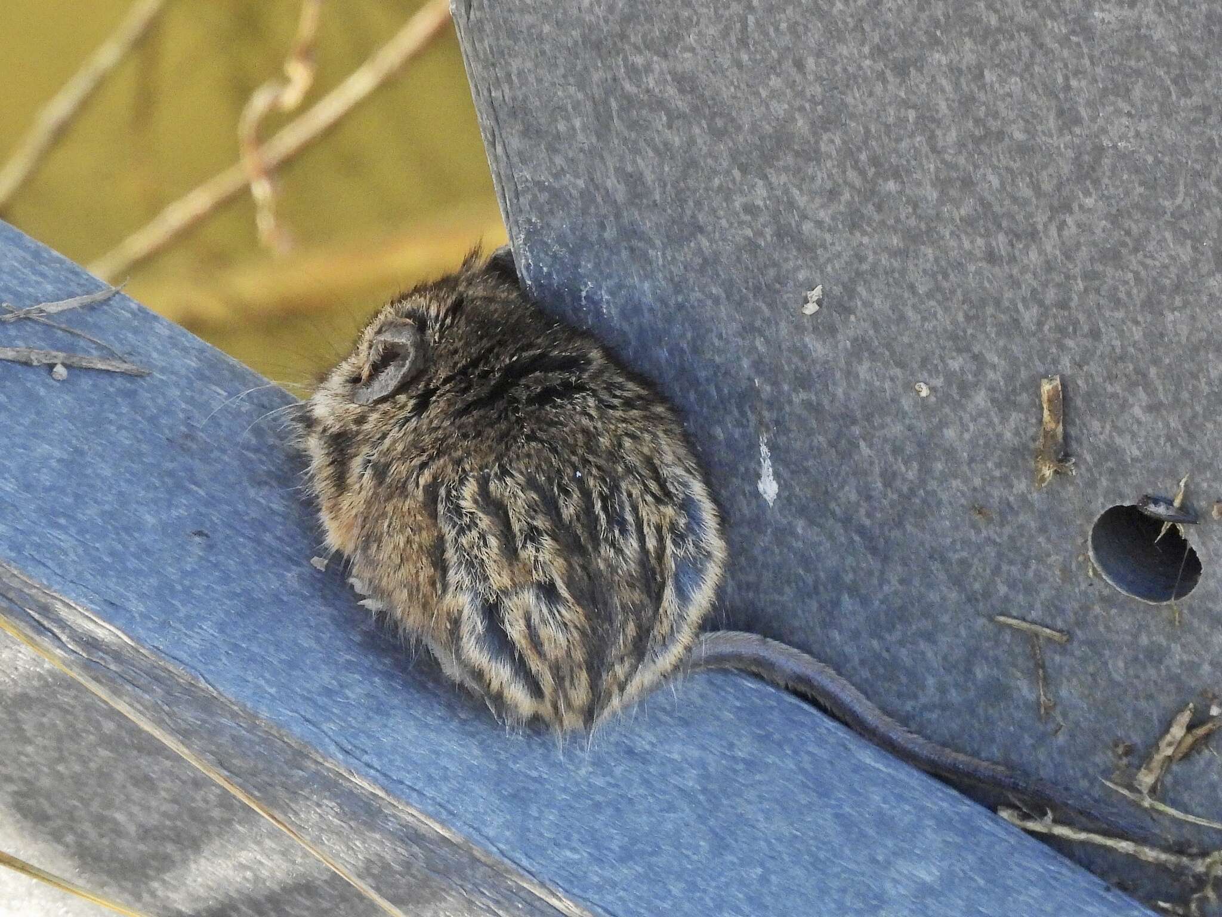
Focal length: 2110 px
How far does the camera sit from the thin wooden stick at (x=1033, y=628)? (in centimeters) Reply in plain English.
33.9 cm from the camera.
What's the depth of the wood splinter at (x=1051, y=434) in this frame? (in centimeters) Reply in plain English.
Maybe 32.0 cm.
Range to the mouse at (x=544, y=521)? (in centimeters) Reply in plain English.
I'd estimate 31.6 cm.
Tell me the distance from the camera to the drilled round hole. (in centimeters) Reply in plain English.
About 33.5 cm.
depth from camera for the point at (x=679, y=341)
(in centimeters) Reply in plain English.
About 34.3 cm from the camera.
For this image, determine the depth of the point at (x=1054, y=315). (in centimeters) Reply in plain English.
Maybe 30.9 cm.
